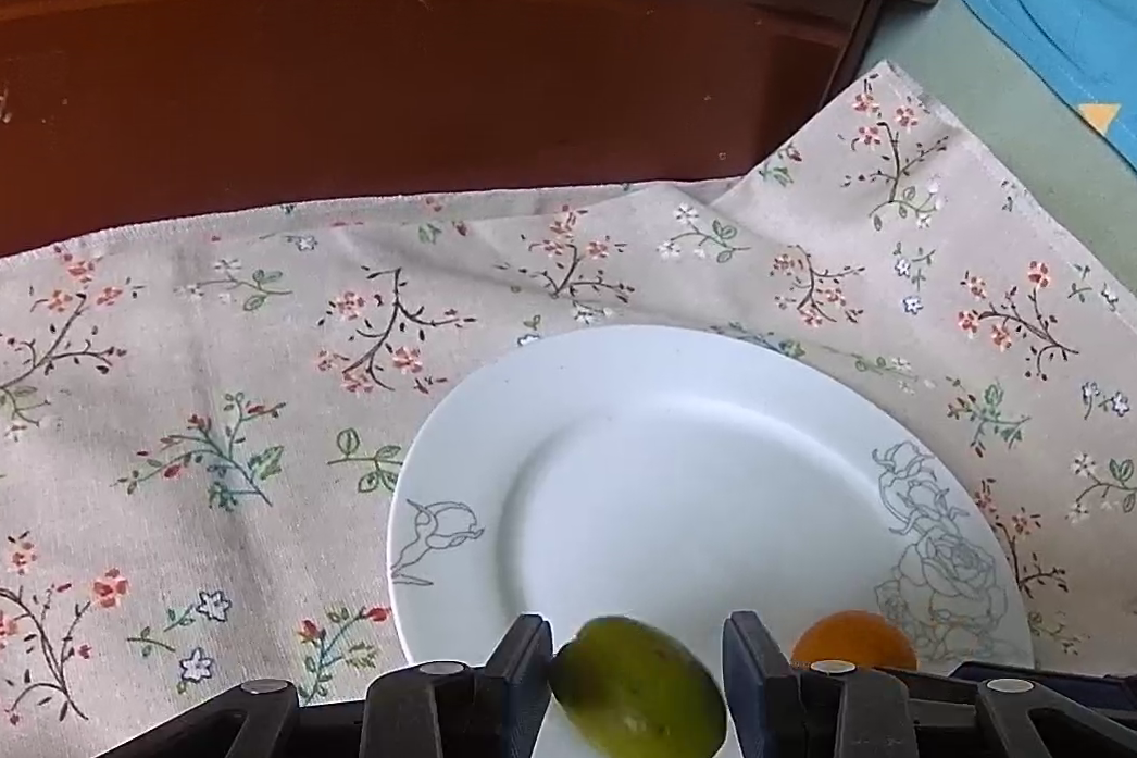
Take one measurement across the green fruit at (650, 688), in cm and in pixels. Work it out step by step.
Real size: about 2.5 cm
Endpoints: (592, 747), (688, 651)
Apparent size = sqrt((688 - 592)^2 + (747 - 651)^2) = 136 px
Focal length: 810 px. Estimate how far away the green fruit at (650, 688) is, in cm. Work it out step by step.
Depth = focal length * real size / apparent size = 810 * 2.5 / 136 = 14.9 cm
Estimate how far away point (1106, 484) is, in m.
0.304
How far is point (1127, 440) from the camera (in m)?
0.293
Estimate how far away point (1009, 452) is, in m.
0.330
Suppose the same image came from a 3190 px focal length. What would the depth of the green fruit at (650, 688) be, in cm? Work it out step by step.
Depth = focal length * real size / apparent size = 3190 * 2.5 / 136 = 58.6 cm
